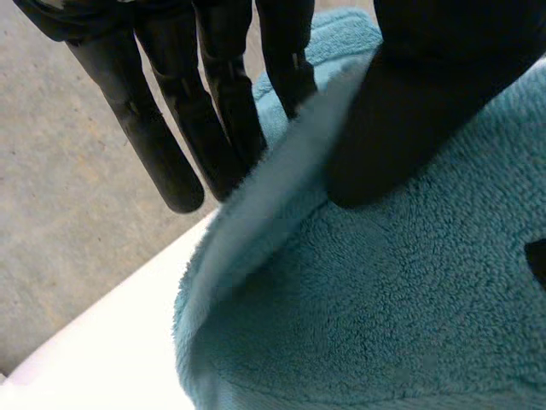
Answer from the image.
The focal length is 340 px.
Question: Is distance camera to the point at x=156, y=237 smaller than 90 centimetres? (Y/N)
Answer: Y

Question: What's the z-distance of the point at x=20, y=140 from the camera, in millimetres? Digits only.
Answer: 428

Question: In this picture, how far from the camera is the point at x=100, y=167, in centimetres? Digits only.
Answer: 46.1

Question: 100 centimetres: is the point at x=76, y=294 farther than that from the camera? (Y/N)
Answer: N

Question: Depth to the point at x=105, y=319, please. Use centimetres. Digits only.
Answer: 37.6

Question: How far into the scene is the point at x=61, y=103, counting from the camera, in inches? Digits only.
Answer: 17.2

